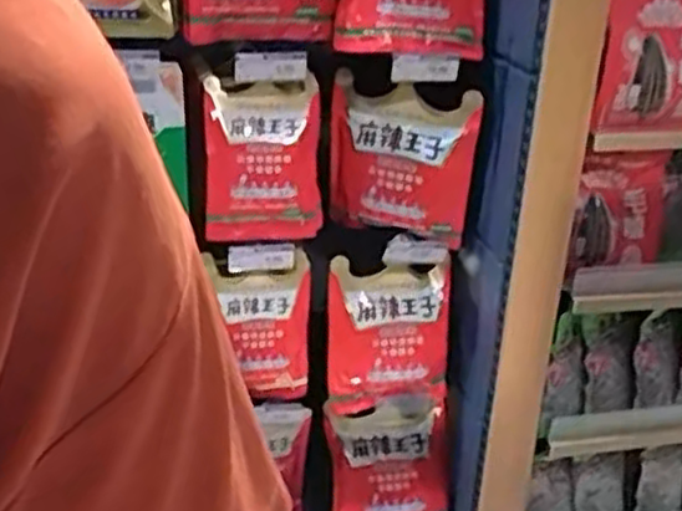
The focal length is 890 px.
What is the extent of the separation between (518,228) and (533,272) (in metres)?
0.08

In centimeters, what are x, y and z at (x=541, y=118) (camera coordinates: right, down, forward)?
(28.4, -19.4, 125.5)

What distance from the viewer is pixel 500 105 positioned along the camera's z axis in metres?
1.32

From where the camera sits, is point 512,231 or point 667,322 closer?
point 512,231

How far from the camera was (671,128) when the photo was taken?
1279 millimetres

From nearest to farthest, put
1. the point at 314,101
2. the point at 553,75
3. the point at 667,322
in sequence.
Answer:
the point at 553,75 < the point at 314,101 < the point at 667,322

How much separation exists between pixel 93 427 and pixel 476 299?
126.7 centimetres

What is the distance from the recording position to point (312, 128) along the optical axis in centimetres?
140.8

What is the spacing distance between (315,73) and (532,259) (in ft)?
1.45

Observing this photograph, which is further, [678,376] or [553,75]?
[678,376]

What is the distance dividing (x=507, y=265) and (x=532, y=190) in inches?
5.31

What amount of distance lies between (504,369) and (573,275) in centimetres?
21.2

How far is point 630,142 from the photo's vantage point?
1.34m

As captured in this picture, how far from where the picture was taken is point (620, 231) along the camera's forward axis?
4.683ft

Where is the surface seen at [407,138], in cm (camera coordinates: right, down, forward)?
(10.4, -18.2, 138.7)

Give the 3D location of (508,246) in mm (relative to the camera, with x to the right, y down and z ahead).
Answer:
(256, -13, 1355)

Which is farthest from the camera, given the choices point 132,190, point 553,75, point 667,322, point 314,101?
point 667,322

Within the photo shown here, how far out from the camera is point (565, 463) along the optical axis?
65.62 inches

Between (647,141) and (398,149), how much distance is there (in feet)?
1.23

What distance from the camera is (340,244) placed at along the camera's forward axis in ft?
4.92

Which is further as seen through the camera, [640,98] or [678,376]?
[678,376]

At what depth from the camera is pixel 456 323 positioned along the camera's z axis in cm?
152.5

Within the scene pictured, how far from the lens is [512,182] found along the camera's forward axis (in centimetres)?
132.1
